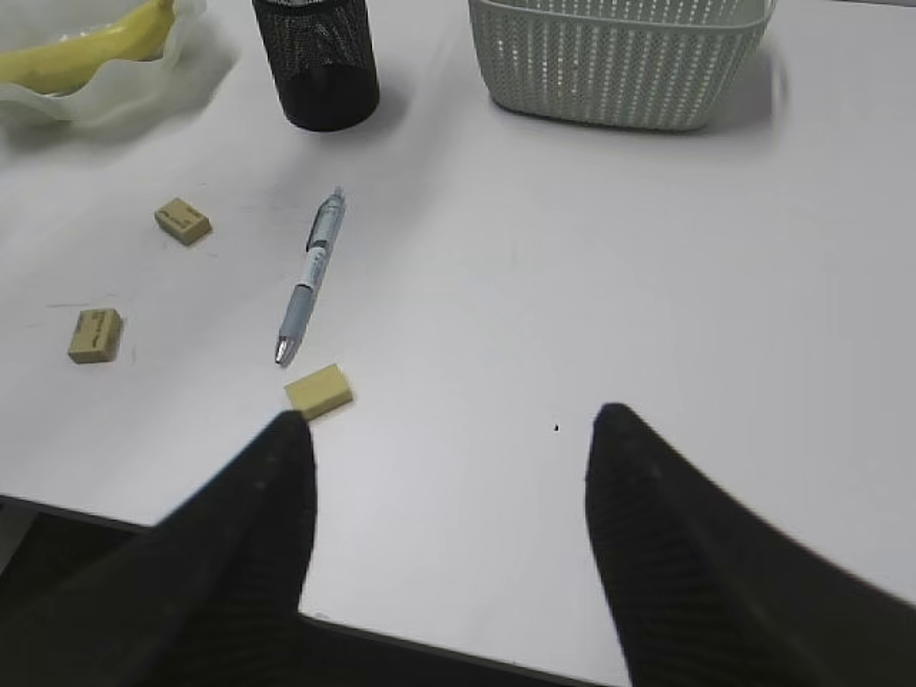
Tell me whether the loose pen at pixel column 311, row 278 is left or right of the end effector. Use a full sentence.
The loose pen at pixel column 311, row 278 is positioned to the gripper's left.
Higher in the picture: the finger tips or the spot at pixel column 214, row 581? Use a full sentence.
In the picture, the finger tips appear higher than the spot at pixel column 214, row 581.
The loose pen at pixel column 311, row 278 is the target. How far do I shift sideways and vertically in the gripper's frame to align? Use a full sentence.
The alignment correction needed for the loose pen at pixel column 311, row 278 in the gripper's own frame is 8.0 centimetres to the left and 7.8 centimetres down.
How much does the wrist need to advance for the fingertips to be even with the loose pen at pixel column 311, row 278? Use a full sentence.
Measured along the approach axis, the fingertips are short of the loose pen at pixel column 311, row 278 by 29.3 centimetres.
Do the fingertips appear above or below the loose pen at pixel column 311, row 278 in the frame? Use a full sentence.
The fingertips appear below the loose pen at pixel column 311, row 278 in the frame.
